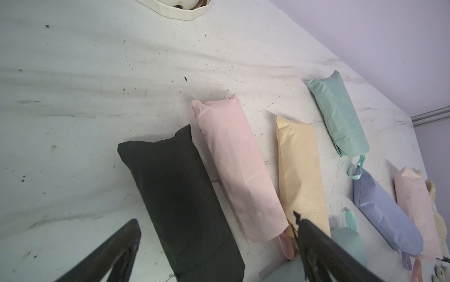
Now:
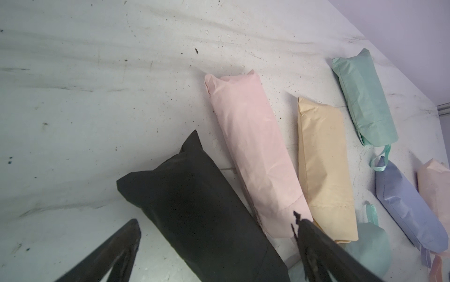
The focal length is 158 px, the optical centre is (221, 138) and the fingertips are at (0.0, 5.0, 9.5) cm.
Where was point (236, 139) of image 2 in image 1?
[219, 155]
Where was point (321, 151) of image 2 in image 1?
[296, 162]
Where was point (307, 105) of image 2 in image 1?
[283, 123]
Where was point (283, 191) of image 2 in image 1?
[260, 199]
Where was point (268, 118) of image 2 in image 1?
[246, 136]
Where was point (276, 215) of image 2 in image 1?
[255, 221]
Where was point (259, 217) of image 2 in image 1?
[241, 223]
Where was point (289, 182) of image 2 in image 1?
[266, 191]
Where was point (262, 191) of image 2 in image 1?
[242, 199]
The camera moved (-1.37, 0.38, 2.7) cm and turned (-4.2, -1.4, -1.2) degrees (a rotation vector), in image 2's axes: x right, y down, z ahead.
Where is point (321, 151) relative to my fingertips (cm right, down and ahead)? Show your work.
Same point in image 1: (296, 162)
Lens distortion: small
Without the rotation = (296, 162) rotated by (4.2, 1.4, 1.2) degrees = (300, 152)
Disparity in x = 300 − 321 = -21 px
Pixels from centre = 300 − 221 = 79 px
Depth = (focal length × move right − pixels from centre × move ahead) ÷ disparity = (158 × (-1.37) − 79 × 2.7) ÷ (-21) = (-216.46 − 213.3) ÷ (-21) = -429.76 ÷ (-21) = 20.5 cm
Right of the camera ≈ 13.1 cm
Down from the camera ≈ 1.5 cm
Offset = (right, down, depth) − fingertips = (13.1, 1.5, 20.5) − (0.0, 5.0, 9.5) = (13.1, -3.5, 11.0) cm
Would the fingertips close on that exact spot? no
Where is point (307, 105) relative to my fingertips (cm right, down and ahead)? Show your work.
Same point in image 1: (283, 123)
Lens distortion: small
Without the rotation = (283, 123) rotated by (4.2, 1.4, 1.2) degrees = (289, 112)
Disparity in x = 289 − 307 = -18 px
Pixels from centre = 289 − 221 = 68 px
Depth = (focal length × move right − pixels from centre × move ahead) ÷ disparity = (158 × (-1.37) − 68 × 2.7) ÷ (-18) = (-216.46 − 183.6) ÷ (-18) = -400.06 ÷ (-18) = 22.2 cm
Right of the camera ≈ 12.1 cm
Down from the camera ≈ -4.4 cm
Offset = (right, down, depth) − fingertips = (12.1, -4.4, 22.2) − (0.0, 5.0, 9.5) = (12.1, -9.4, 12.7) cm
Would the fingertips close on that exact spot? no
